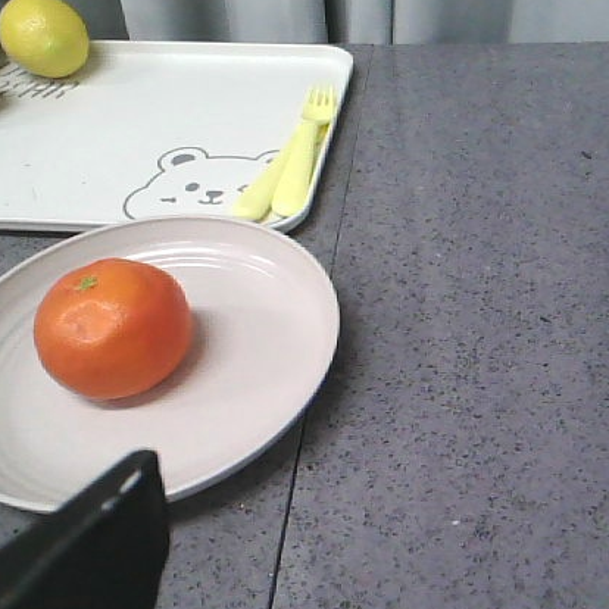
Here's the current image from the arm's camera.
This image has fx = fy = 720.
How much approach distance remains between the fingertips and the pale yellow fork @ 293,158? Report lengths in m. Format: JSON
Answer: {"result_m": 0.413}
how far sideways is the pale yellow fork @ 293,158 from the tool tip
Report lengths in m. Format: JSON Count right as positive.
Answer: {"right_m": -0.076}
